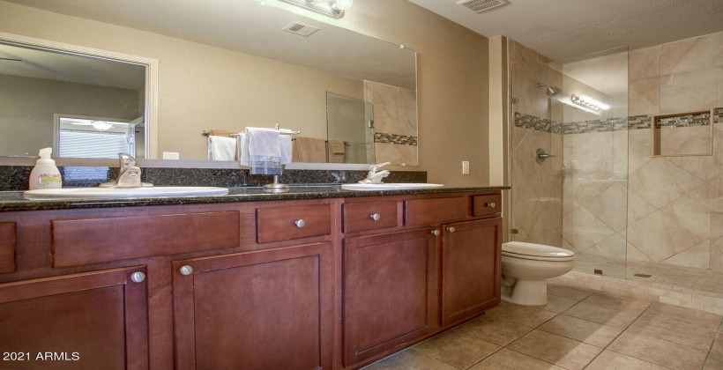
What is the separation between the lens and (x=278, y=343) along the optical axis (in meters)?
1.25

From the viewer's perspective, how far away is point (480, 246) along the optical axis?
2088 mm

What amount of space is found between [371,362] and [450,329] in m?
0.61

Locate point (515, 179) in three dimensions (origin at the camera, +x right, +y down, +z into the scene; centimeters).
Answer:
(131, -5, 321)

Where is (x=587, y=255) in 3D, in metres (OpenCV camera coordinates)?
(1.94, 0.60, 3.23)

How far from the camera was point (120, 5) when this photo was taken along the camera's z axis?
1.48 metres

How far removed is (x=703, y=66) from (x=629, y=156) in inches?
35.6

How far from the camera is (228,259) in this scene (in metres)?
1.14

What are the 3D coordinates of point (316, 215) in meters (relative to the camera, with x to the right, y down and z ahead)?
(-0.16, 0.11, 1.36)

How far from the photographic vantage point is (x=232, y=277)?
1.15 m

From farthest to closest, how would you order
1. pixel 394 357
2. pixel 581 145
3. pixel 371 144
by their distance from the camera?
pixel 581 145 > pixel 371 144 > pixel 394 357

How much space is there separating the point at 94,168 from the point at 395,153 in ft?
5.28

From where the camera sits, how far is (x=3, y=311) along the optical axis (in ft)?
2.74

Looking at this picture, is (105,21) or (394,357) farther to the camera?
(394,357)

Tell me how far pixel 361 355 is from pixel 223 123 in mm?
1171

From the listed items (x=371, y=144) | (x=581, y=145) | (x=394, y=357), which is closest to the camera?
(x=394, y=357)

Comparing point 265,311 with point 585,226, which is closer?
point 265,311

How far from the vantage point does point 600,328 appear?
2137 millimetres

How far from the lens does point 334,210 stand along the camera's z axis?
1.42 metres

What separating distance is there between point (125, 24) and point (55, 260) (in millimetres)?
1035

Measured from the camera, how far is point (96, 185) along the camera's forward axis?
54.9 inches

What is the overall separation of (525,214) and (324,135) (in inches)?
83.8

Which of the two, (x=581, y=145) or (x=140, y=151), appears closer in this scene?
(x=140, y=151)
